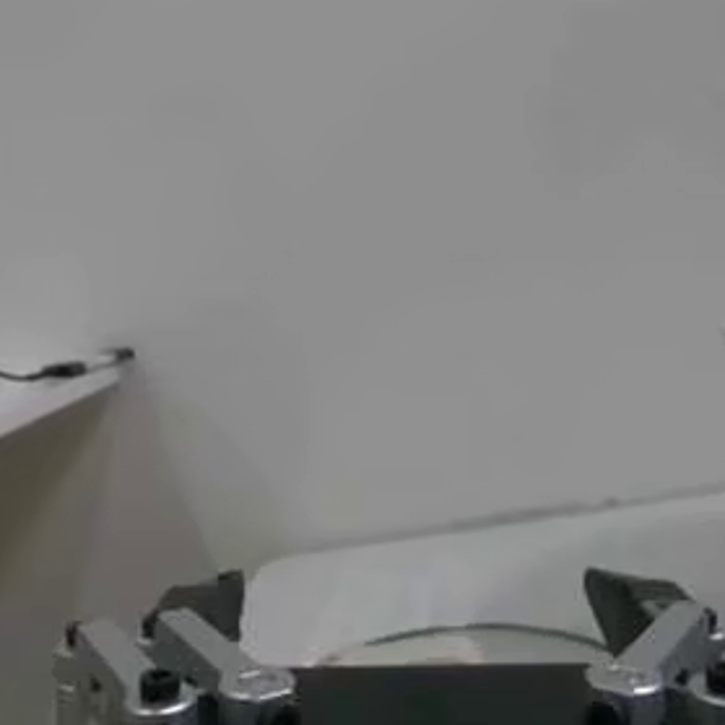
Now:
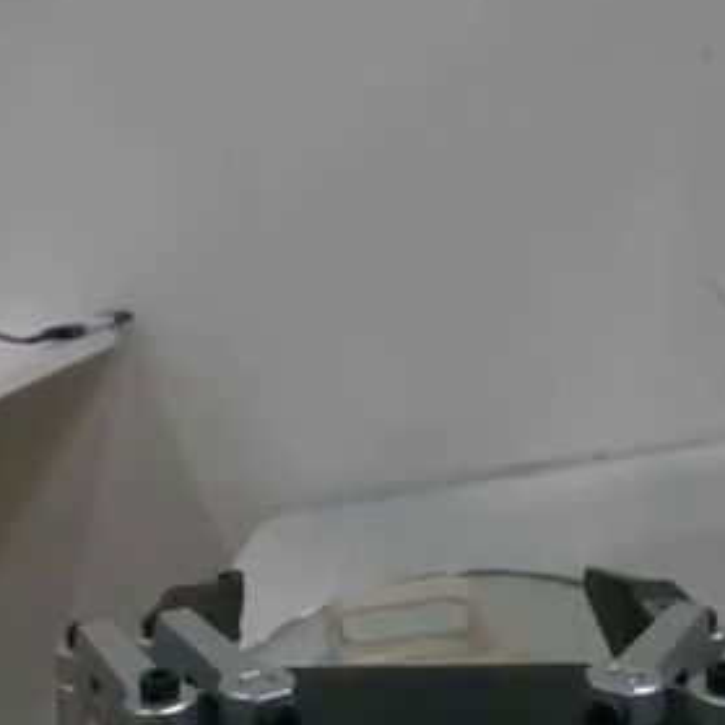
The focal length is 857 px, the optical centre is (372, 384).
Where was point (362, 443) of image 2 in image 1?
[366, 486]
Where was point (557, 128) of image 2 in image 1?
[567, 170]
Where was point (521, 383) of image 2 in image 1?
[528, 427]
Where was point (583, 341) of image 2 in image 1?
[592, 386]
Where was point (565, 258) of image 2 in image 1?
[574, 301]
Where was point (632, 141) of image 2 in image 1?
[643, 184]
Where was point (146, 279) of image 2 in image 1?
[149, 316]
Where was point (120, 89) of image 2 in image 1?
[127, 126]
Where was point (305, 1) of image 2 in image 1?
[314, 41]
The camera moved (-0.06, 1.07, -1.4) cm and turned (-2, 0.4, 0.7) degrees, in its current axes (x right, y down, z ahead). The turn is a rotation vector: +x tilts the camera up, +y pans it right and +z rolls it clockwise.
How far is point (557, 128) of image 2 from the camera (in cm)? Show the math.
Same point in image 1: (567, 170)
Lens distortion: small
With the camera's turn undone = (567, 170) rotated by (2, -0.4, -0.7) degrees = (560, 136)
Parallax in y = 136 - 128 = 8 px, too small to triangulate
Estimated depth ≈ 72.3 cm
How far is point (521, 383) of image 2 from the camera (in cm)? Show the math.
Same point in image 1: (528, 427)
Lens distortion: small
With the camera's turn undone = (528, 427) rotated by (2, -0.4, -0.7) degrees = (522, 395)
Parallax in y = 395 - 383 = 12 px
Pixels from centre = 395 - 384 = 11 px
Depth = (focal length · move down - pixels from centre · move ahead) / parallax = (857 · 1.07 - 11 · (-1.4)) / 12 = (916.99 - (-15.4)) / 12 = 932.39 / 12 = 77.7 cm
